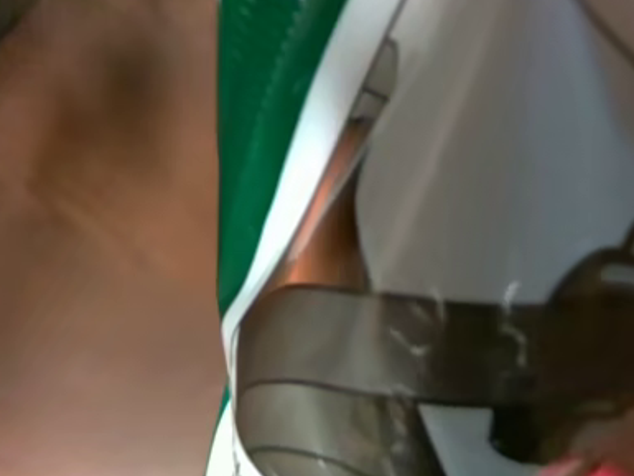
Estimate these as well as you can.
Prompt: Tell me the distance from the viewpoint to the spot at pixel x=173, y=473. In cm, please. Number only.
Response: 39.7

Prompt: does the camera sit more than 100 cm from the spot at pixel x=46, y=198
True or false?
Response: false

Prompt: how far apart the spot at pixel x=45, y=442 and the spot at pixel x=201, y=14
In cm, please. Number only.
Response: 42.9

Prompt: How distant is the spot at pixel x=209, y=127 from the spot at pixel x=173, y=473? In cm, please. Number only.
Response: 30.4

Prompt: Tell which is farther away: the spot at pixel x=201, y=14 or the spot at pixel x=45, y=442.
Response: spot at pixel x=201, y=14

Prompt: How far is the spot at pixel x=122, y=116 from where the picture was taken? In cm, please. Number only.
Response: 52.1

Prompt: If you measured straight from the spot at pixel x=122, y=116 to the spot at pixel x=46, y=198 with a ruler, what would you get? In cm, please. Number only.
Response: 10.4

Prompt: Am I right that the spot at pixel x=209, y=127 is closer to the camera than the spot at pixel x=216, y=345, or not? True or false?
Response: false

